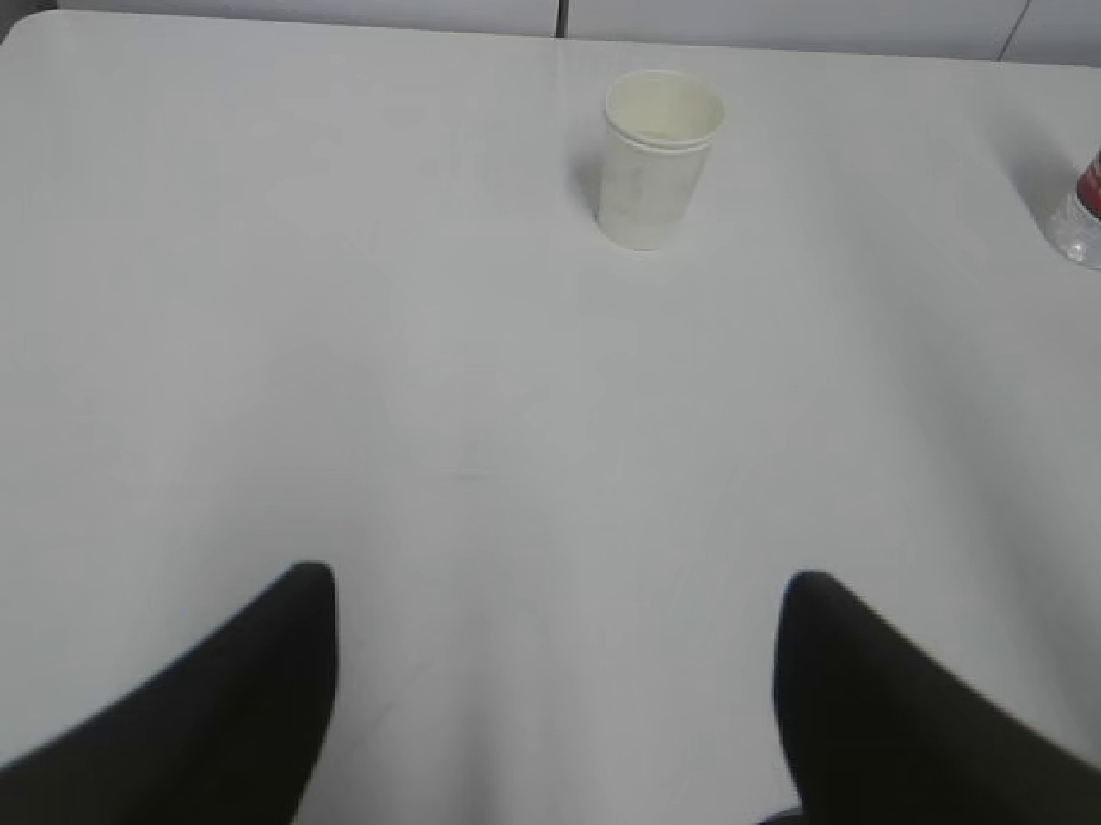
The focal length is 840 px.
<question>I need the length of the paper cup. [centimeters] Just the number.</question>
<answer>10.2</answer>
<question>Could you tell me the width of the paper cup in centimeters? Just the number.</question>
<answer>5.6</answer>
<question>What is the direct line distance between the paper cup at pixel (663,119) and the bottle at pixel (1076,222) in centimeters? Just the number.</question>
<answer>26.8</answer>
